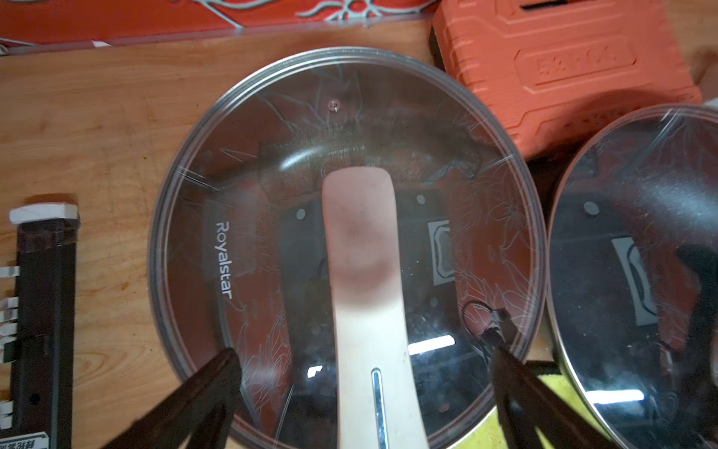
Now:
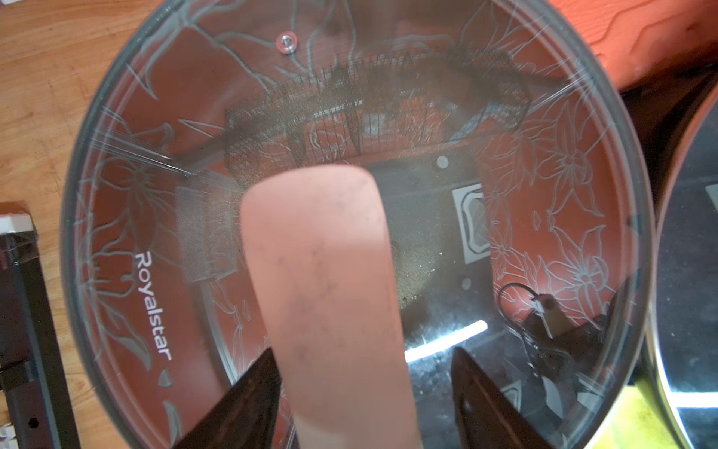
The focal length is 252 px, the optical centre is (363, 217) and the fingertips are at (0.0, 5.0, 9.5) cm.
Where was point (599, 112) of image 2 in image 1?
[519, 179]
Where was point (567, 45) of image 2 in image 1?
[498, 132]
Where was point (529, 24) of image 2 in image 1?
[471, 113]
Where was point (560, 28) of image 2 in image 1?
[491, 120]
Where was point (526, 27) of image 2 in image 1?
[473, 115]
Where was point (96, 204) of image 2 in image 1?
[182, 191]
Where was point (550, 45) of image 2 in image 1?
[490, 130]
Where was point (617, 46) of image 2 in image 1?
[527, 130]
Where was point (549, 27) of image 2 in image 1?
[487, 118]
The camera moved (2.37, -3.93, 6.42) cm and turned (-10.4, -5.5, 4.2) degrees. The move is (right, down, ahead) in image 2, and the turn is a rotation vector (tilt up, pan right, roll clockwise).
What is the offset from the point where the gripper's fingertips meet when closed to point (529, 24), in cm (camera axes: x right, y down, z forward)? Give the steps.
Same point in image 1: (471, 113)
Lens distortion: small
Corrected for the turn = (471, 113) rotated by (10.4, 5.5, -4.2) degrees = (503, 37)
Shift in x = 503 - 529 = -26 px
Pixels from centre = 503 - 363 = 140 px
Depth = (focal length * move right - pixels from centre * move ahead) / shift = (252 * 2.37 - 140 * 6.42) / (-26) = (597.24 - 898.8) / (-26) = -301.56 / (-26) = 11.6 cm
Right of the camera: about 7.7 cm
Down from the camera: about -8.3 cm
Offset = (right, down, depth) - fingertips = (7.7, -8.3, 11.6) - (0.0, 5.0, 9.5) = (7.7, -13.3, 2.1) cm
Would the fingertips close on that exact spot? no
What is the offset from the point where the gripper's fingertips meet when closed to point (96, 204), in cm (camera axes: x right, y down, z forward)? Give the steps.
Same point in image 1: (182, 191)
Lens distortion: small
Corrected for the turn = (182, 191) rotated by (10.4, 5.5, -4.2) degrees = (209, 159)
Shift in x = 209 - 96 = 113 px
Pixels from centre = 209 - 363 = -154 px
Depth = (focal length * move right - pixels from centre * move ahead) / shift = (252 * 2.37 - (-154) * 6.42) / 113 = (597.24 - (-988.68)) / 113 = 1585.92 / 113 = 14.0 cm
Right of the camera = (x - centre x) * depth / focal length = (96 - 363) * 14.0 / 252 = -14.8 cm
Down from the camera = (y - centre y) * depth / focal length = (204 - 217) * 14.0 / 252 = -0.7 cm
Offset = (right, down, depth) - fingertips = (-14.8, -0.7, 14.0) - (0.0, 5.0, 9.5) = (-14.8, -5.7, 4.5) cm
Would the fingertips close on that exact spot? no
